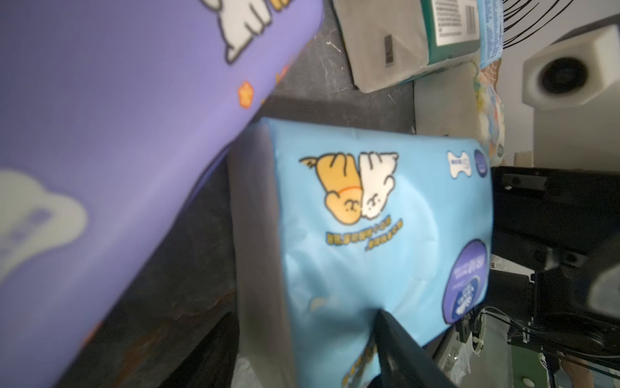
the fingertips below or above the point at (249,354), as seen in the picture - Above.
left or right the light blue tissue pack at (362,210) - Right.
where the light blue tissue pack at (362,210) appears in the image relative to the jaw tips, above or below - Above.
